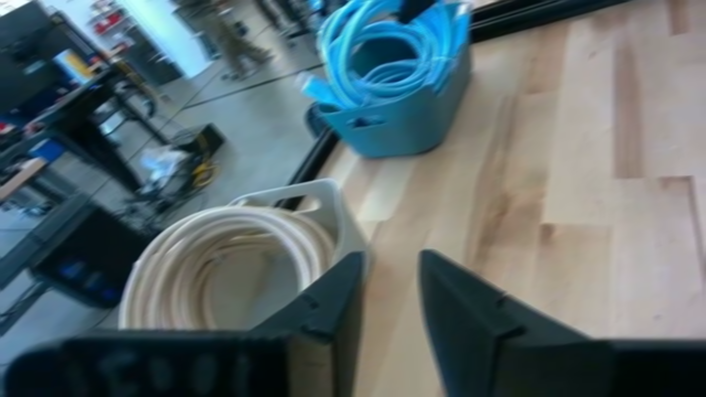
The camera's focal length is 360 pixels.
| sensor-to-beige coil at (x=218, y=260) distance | 0.3 metres. |
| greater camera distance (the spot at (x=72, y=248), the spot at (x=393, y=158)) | The spot at (x=72, y=248). |
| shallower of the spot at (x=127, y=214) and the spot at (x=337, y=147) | The spot at (x=337, y=147). |
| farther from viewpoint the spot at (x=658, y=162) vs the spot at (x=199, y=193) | The spot at (x=199, y=193). |
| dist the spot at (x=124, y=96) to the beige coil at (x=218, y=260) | 3.2 metres. |
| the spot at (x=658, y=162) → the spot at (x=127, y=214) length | 3.5 metres. |
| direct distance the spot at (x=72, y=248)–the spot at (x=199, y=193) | 1.0 metres. |
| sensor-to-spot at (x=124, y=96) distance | 2.8 metres. |
